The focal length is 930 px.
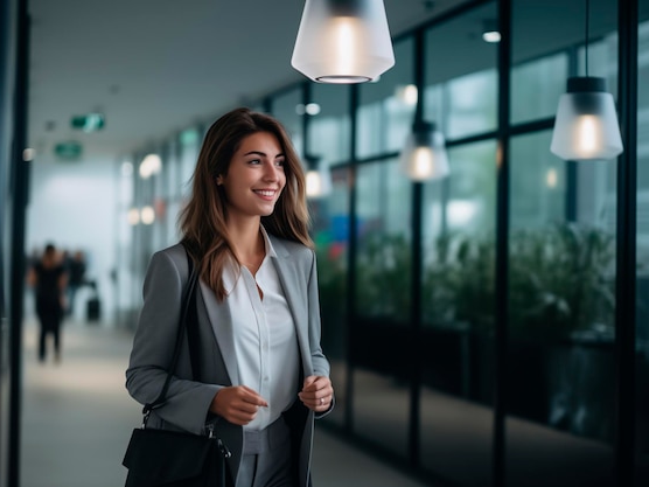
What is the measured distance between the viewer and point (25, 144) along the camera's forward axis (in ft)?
19.0

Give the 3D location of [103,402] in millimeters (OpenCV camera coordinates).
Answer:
(-2399, 1722, 10039)

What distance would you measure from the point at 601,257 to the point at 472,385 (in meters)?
1.69

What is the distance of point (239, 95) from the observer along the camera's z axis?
11.2 m

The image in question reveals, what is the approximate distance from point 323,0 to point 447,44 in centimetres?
424

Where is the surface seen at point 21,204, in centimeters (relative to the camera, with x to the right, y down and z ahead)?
(-186, -24, 569)

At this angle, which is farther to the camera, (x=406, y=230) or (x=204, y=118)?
(x=204, y=118)

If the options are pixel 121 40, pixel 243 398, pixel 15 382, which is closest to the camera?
pixel 243 398

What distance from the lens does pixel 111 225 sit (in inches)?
1004

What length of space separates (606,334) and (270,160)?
306 centimetres

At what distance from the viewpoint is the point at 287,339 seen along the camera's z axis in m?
2.31

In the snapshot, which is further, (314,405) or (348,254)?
(348,254)

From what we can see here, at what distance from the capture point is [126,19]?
7480mm

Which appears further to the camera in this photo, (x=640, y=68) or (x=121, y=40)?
(x=121, y=40)

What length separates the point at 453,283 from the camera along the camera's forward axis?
259 inches

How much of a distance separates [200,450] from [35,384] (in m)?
9.62

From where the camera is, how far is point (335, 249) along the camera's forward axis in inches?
345

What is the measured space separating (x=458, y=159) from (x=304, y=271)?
167 inches

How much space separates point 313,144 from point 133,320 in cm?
1006

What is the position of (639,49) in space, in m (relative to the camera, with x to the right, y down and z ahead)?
(1.57, -0.97, 4.65)

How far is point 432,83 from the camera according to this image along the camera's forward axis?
6.84 metres

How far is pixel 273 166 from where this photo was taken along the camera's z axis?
2.35 meters

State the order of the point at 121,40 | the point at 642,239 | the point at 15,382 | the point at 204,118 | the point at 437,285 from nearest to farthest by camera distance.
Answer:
the point at 642,239
the point at 15,382
the point at 437,285
the point at 121,40
the point at 204,118
